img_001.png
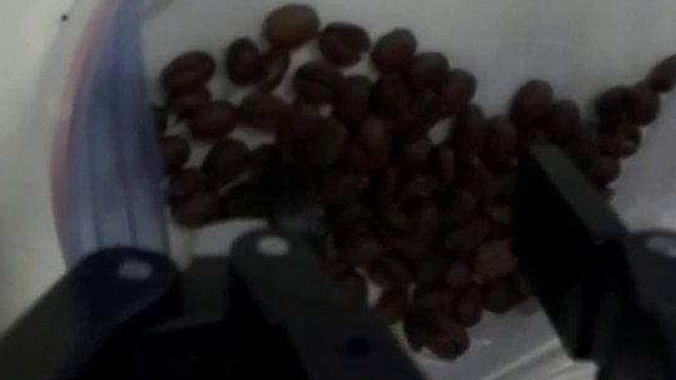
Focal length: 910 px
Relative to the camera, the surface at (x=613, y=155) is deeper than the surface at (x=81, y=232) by 1.4 inches.
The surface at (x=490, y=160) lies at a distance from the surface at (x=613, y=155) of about 1.2 inches.
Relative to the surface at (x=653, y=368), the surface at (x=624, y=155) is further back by 4.0 inches.
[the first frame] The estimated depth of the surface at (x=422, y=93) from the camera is 7.2 inches.
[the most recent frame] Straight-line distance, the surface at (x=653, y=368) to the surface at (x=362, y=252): 3.6 inches.
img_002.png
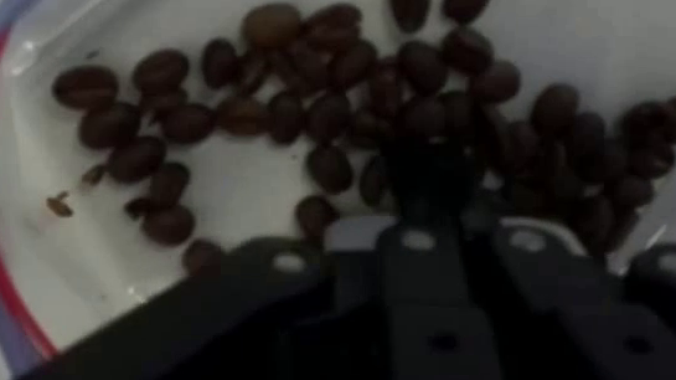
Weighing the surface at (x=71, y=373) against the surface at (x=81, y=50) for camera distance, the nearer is the surface at (x=71, y=373).
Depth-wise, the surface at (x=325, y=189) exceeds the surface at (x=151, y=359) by 2.9 inches.
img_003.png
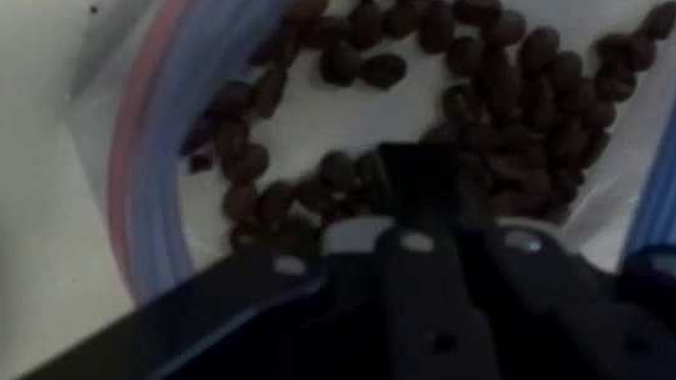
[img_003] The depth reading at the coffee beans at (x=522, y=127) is 8.4 inches.
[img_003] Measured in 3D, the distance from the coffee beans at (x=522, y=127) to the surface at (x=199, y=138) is 3.0 inches.
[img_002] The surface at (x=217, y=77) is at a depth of 6.3 inches.
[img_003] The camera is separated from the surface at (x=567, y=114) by 8.5 inches.
